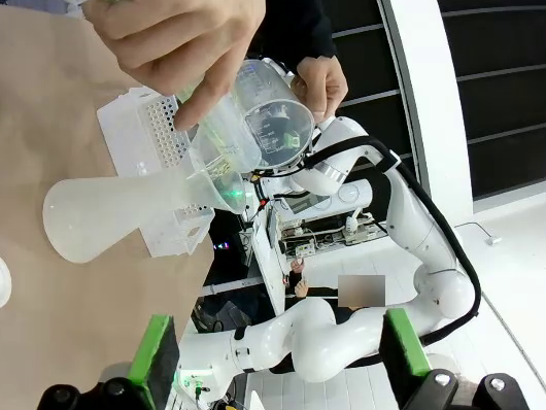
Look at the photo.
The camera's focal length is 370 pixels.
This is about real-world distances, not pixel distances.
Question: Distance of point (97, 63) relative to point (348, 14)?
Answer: 401.6 centimetres.

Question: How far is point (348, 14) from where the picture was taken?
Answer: 387.5 centimetres.

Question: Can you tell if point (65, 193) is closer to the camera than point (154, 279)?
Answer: Yes.

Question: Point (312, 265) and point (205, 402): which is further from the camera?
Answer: Point (312, 265).

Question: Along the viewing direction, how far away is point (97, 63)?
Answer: 56.8 centimetres.

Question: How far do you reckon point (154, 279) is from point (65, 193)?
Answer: 25.9 centimetres.

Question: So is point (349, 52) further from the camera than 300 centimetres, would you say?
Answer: Yes.

